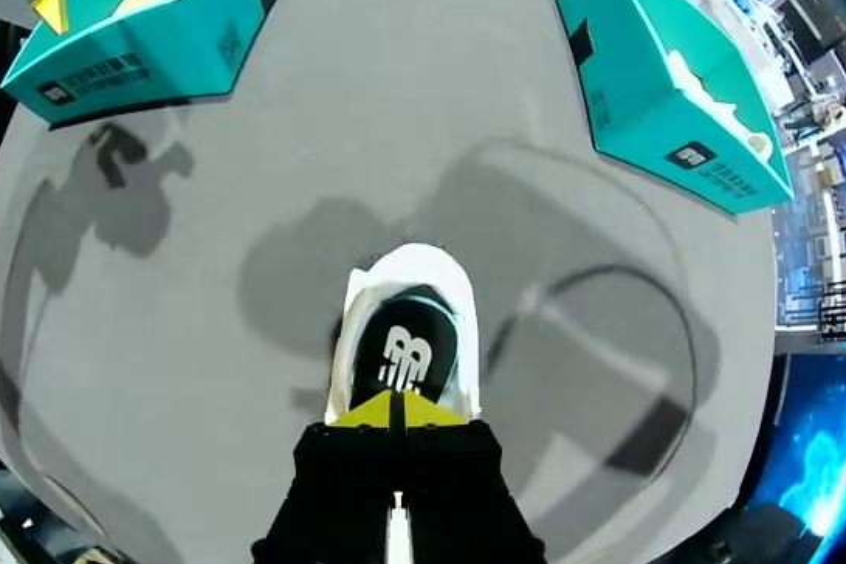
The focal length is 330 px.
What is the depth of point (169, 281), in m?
0.249
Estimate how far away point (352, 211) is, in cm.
27.1
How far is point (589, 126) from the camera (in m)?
0.306
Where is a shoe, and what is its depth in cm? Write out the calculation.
Location: (409, 310)
Opposite edges: (339, 334), (475, 331)
Span in pixels = √((475 − 339)² + (334 − 331)²) = 136 px
Actual span ≈ 7.7 cm
Depth = focal length × actual span ÷ span in pixels = 330 × 7.7 ÷ 136 = 18.7 cm
